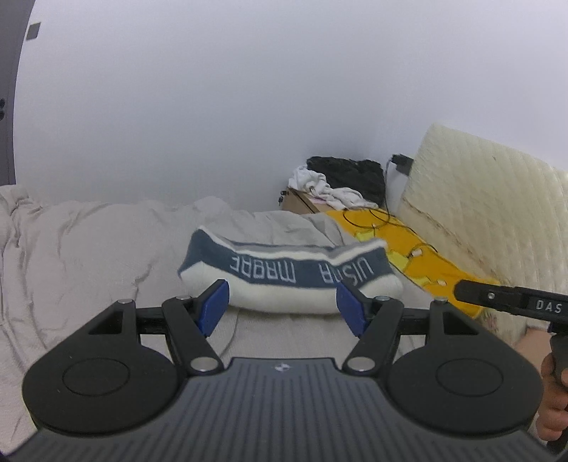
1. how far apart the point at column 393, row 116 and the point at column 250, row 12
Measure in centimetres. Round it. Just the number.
99
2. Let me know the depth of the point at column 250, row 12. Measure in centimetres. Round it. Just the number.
96
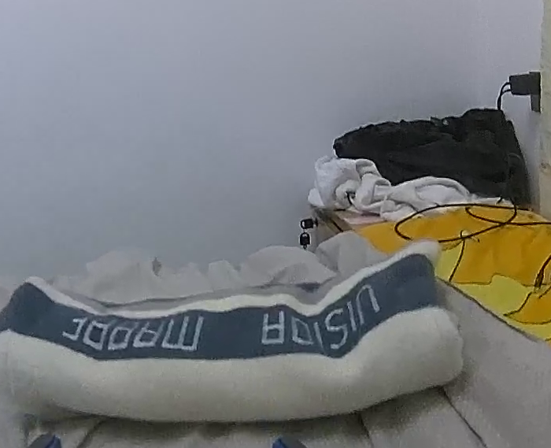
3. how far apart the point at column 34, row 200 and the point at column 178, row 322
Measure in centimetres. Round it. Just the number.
91
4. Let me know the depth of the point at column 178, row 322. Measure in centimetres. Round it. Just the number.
49
